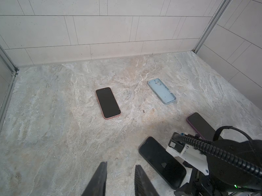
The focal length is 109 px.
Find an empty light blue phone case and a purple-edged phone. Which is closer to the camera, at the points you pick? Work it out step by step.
Empty light blue phone case: at (162, 90), depth ≈ 54.6 cm
Purple-edged phone: at (201, 124), depth ≈ 45.0 cm
Comparison: 45.0 < 54.6
Closer: purple-edged phone
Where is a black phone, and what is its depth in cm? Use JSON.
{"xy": [162, 160], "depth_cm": 36.0}
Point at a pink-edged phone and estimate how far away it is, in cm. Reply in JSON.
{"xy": [107, 103], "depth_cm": 46.1}
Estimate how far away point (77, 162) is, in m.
0.34
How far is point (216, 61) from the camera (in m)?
0.74
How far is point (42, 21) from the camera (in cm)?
47.7
